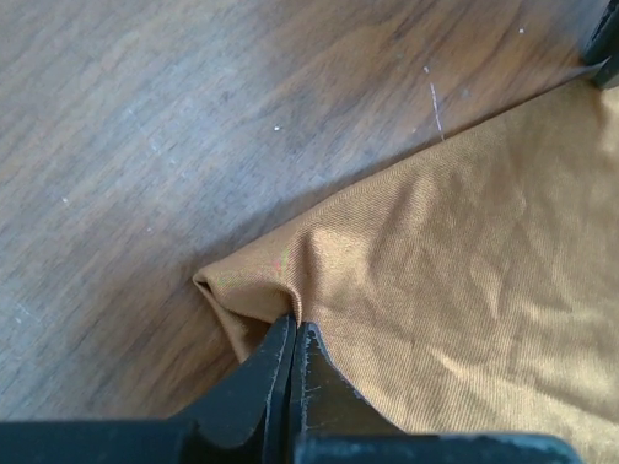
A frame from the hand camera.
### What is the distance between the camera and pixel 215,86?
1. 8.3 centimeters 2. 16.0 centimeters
2

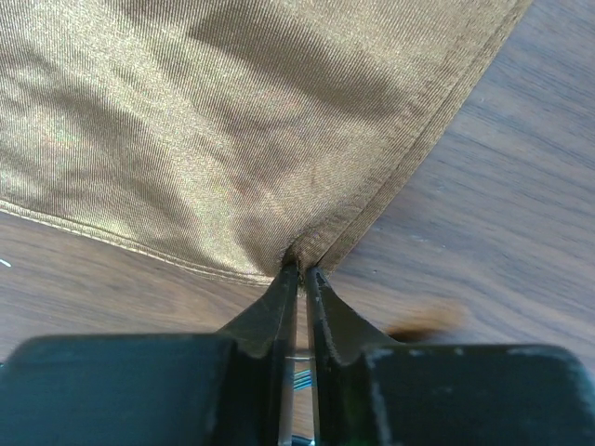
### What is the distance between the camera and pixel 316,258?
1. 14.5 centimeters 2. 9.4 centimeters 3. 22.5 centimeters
1

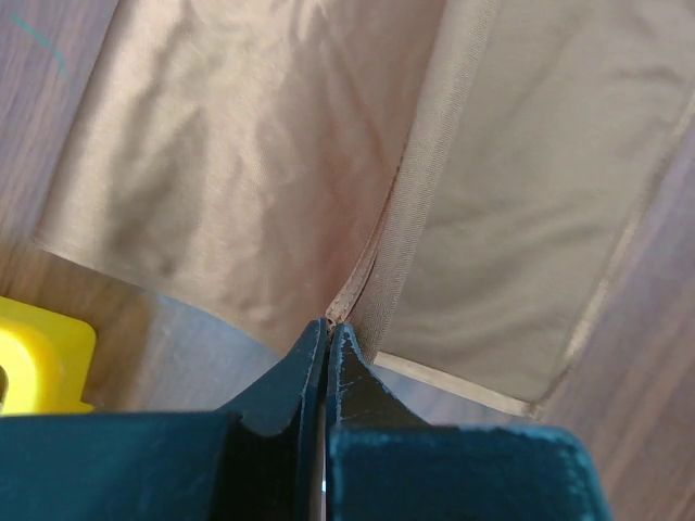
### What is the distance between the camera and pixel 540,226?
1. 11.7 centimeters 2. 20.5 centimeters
2

